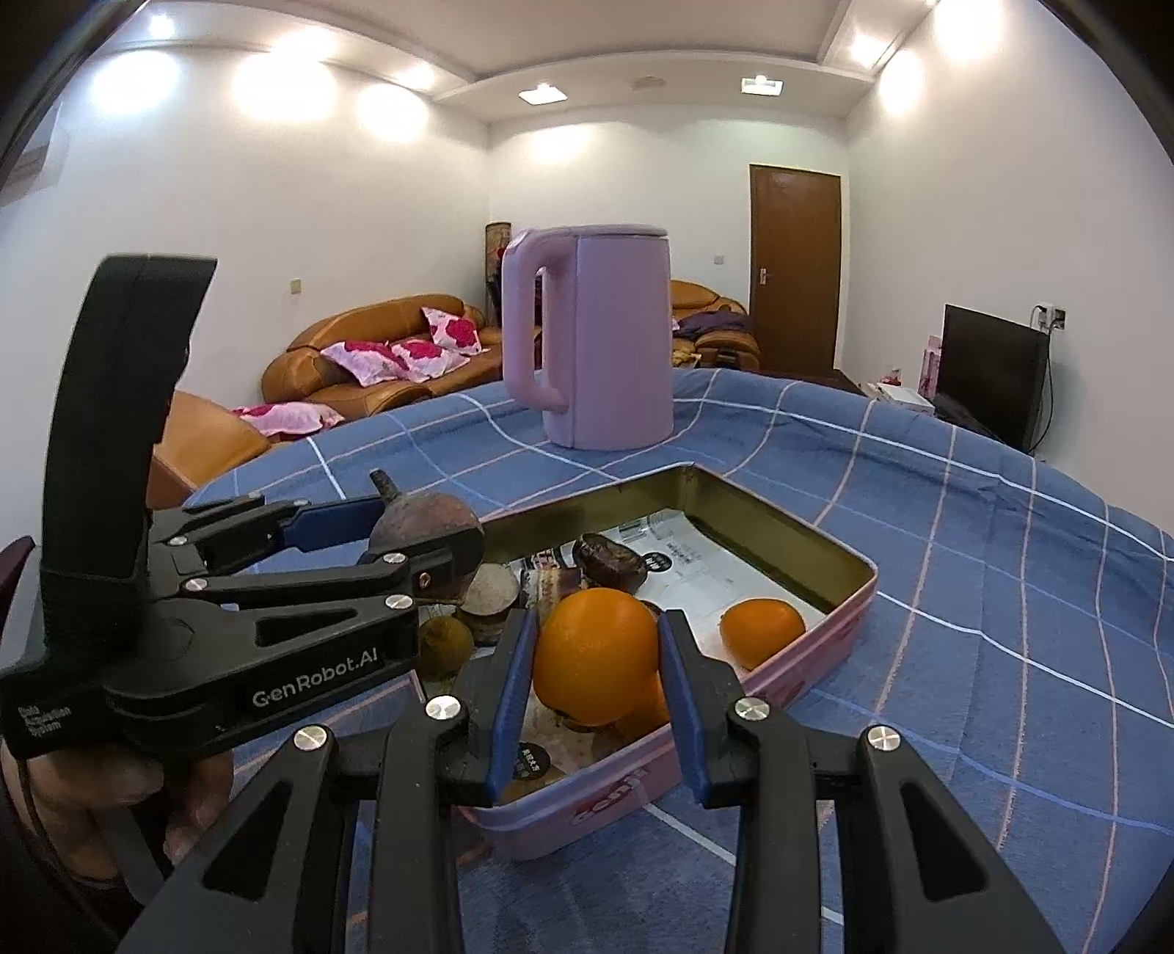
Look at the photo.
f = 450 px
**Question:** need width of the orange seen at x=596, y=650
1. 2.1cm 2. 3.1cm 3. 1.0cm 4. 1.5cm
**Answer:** 2

